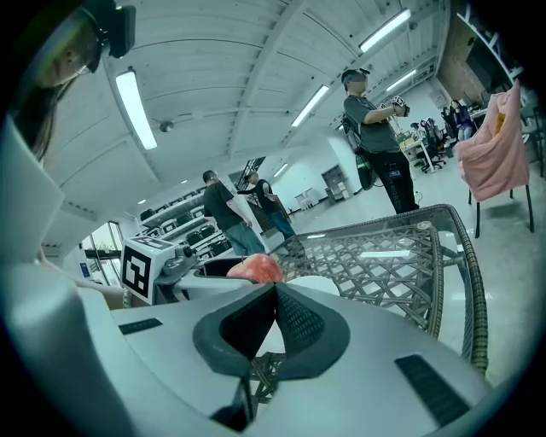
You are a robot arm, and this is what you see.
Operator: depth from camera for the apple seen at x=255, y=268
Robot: 16 centimeters
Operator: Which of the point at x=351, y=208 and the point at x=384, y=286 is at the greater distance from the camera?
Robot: The point at x=351, y=208
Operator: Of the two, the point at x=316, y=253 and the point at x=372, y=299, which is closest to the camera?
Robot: The point at x=372, y=299
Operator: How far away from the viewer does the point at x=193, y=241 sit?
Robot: 224 centimeters
